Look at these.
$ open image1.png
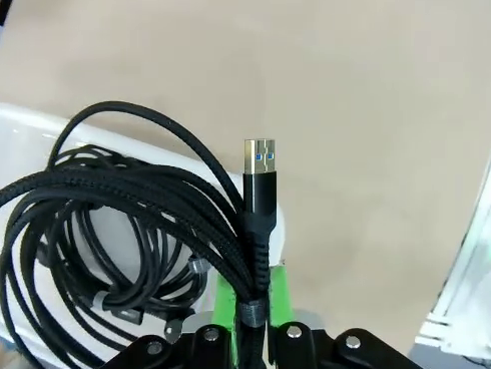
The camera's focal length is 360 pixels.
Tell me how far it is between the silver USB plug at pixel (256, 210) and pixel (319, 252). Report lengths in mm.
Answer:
263 mm
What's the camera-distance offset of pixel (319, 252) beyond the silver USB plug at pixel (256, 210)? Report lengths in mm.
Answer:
246 mm
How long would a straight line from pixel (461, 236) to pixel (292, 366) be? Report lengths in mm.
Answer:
359 mm
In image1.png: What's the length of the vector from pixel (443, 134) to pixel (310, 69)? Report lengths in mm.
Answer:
159 mm
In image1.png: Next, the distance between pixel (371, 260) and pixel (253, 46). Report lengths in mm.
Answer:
253 mm
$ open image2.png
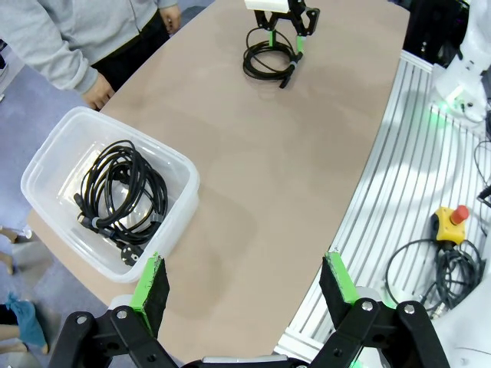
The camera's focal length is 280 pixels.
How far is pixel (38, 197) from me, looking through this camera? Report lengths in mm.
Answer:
434 mm
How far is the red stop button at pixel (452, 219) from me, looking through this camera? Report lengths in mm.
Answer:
521 mm
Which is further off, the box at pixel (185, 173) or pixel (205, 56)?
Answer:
Pixel (205, 56)
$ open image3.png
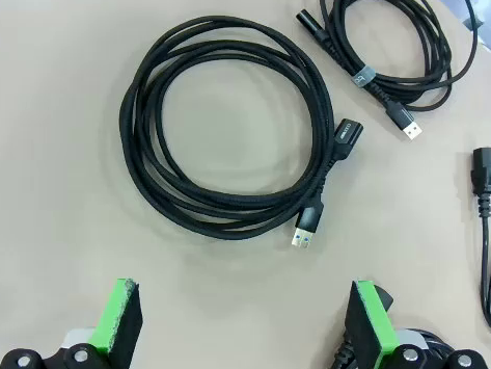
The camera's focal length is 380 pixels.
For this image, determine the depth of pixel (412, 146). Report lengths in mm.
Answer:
293 mm
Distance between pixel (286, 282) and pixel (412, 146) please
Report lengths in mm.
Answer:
152 mm
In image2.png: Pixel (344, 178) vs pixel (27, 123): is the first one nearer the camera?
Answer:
Yes
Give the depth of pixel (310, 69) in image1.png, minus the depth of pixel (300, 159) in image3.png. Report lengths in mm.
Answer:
75 mm
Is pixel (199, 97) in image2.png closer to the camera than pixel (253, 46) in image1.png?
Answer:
No
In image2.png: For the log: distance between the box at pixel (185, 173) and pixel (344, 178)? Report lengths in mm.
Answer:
286 mm
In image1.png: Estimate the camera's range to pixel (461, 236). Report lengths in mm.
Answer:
361 mm
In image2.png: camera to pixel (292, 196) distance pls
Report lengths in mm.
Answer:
490 mm
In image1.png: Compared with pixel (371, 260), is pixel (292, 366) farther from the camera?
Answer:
No
